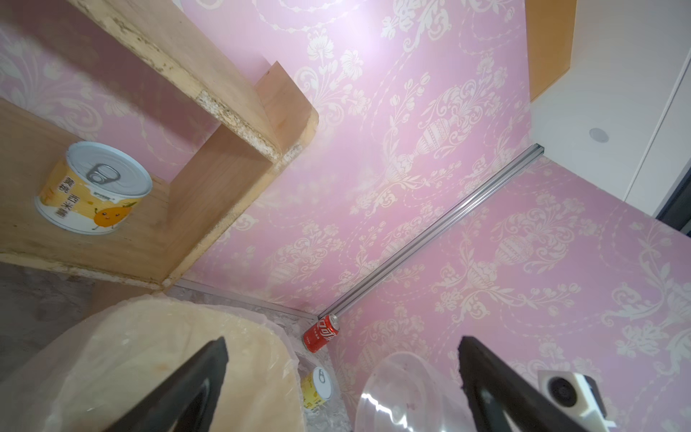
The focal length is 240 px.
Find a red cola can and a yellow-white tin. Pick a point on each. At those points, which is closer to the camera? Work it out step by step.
Red cola can: pixel (321, 332), depth ≈ 74.3 cm
Yellow-white tin: pixel (93, 187), depth ≈ 23.8 cm
Comparison: 23.8 < 74.3
Closer: yellow-white tin
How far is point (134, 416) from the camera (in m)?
0.06
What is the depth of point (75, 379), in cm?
15.4
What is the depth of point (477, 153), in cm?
73.0
